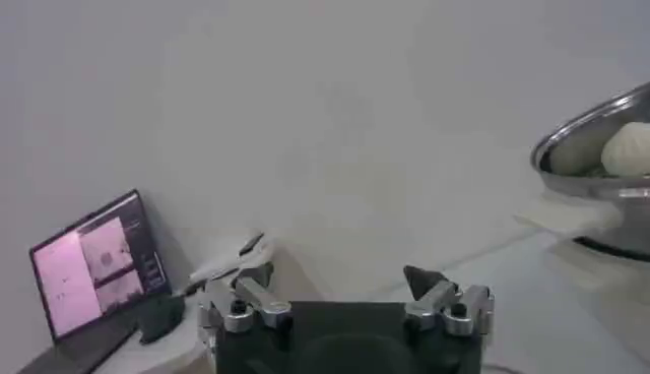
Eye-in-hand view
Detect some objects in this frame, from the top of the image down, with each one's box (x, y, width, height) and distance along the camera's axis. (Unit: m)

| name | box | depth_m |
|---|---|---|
| metal pan | [530, 83, 120, 178] | 0.414 |
| white round food item | [601, 122, 49, 55] | 0.372 |
| black laptop | [19, 190, 151, 184] | 0.785 |

